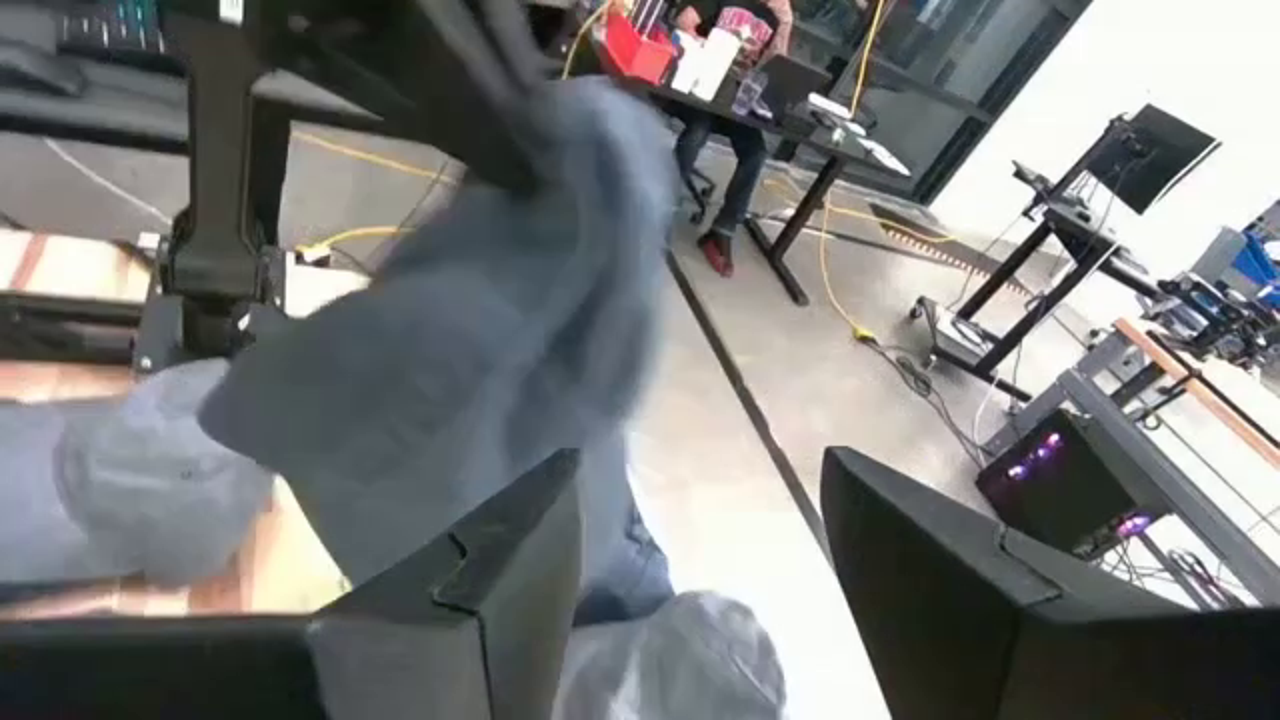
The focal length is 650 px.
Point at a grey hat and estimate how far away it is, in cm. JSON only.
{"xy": [131, 499], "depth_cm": 48.3}
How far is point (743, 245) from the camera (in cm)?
359.9
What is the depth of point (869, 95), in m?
4.658
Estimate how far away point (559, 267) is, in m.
0.164
